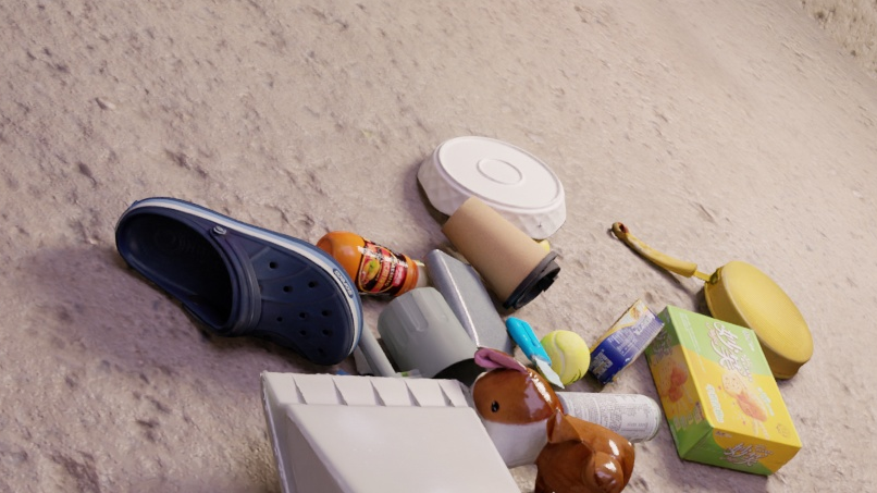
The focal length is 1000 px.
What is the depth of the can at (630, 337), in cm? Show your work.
Opposite edges: (652, 311), (591, 376)
Actual size parallel to the image plane: about 11.2 cm
Apparent size = sqrt((652 - 591)^2 + (376 - 311)^2) = 89 px
Distance from the camera = focal length * actual size / apparent size = 1000 * 11.2 / 89 = 125.8 cm
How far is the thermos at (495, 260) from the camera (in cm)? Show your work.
Opposite edges: (466, 200), (541, 293)
Actual size parallel to the image plane: about 14.6 cm
Apparent size = sqrt((541 - 466)^2 + (293 - 200)^2) = 119 px
Distance from the camera = focal length * actual size / apparent size = 1000 * 14.6 / 119 = 122.7 cm
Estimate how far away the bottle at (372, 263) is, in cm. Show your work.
Opposite edges: (318, 240), (425, 286)
Actual size parallel to the image plane: about 13.0 cm
Apparent size = sqrt((425 - 318)^2 + (286 - 240)^2) = 116 px
Distance from the camera = focal length * actual size / apparent size = 1000 * 13.0 / 116 = 112.1 cm
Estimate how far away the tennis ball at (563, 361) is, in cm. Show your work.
Opposite edges: (553, 330), (582, 377)
Actual size parallel to the image plane: about 6.6 cm
Apparent size = sqrt((582 - 553)^2 + (377 - 330)^2) = 55 px
Distance from the camera = focal length * actual size / apparent size = 1000 * 6.6 / 55 = 120.0 cm
